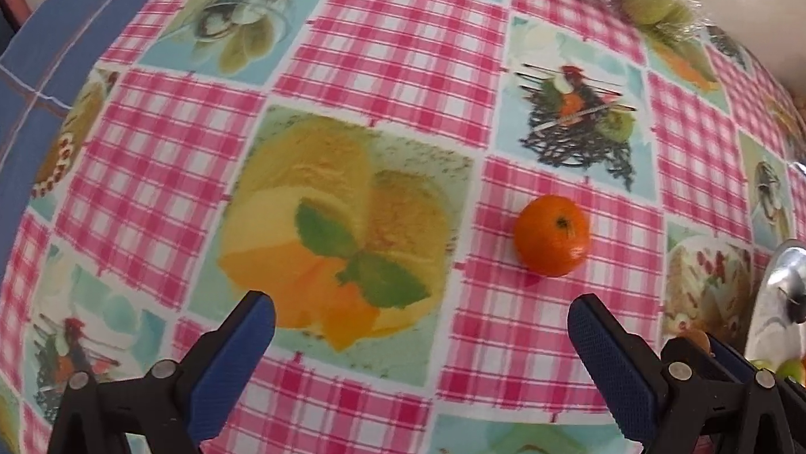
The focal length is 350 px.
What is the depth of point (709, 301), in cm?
16.9
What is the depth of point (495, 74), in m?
0.206
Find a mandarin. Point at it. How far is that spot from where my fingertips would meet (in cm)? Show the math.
Where the fingertips would meet: pixel (418, 282), depth: about 13.1 cm
Mandarin: pixel (552, 235), depth: about 14.2 cm
Ahead = object depth - fingertip depth = 14.2 - 13.1 = 1.1 cm
Right of the fingertips: about 5.7 cm
Down from the fingertips: about -1.5 cm
Distance = sqrt(ahead^2 + right^2 + down^2) = sqrt(1.1^2 + 5.7^2 + (-1.5)^2) = 6.0 cm
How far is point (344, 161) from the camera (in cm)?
17.2
